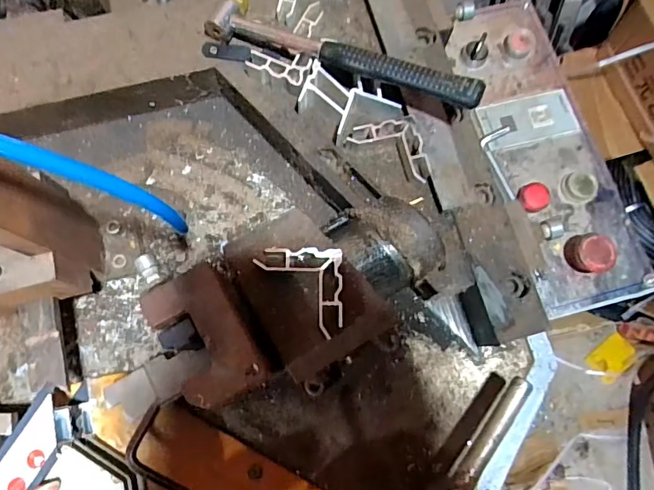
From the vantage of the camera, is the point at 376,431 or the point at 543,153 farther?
the point at 543,153

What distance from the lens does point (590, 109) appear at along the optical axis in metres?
1.276

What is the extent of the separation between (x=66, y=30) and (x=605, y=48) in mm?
1219

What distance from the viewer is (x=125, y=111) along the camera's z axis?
44.4 centimetres

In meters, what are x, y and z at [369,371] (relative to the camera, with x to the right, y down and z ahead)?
(0.036, 0.108, 0.401)

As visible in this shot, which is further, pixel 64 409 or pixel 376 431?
pixel 376 431

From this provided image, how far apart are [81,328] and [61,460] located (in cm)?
11.2

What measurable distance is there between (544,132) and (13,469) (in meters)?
0.565

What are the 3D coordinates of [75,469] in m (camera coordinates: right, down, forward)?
(-0.177, 0.158, 0.325)

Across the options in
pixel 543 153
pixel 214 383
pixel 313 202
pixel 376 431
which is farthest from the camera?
pixel 543 153

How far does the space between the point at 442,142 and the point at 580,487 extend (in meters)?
1.284

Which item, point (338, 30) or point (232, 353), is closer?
point (232, 353)

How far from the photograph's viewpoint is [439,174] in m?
0.387

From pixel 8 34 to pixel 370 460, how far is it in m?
0.493

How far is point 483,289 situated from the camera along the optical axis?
0.375 m

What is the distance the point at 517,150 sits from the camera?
0.511 metres

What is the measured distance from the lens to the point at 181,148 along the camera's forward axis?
0.446 m

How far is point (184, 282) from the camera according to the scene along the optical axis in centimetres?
28.7

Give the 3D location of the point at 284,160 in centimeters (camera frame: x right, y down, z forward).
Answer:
(-4.0, -8.0, 44.5)

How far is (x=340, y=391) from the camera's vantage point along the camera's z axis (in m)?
0.396

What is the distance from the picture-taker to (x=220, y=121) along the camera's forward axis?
455 millimetres

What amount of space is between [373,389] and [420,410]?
1.65 inches

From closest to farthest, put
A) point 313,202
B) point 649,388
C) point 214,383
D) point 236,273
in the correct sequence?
point 214,383 < point 236,273 < point 313,202 < point 649,388
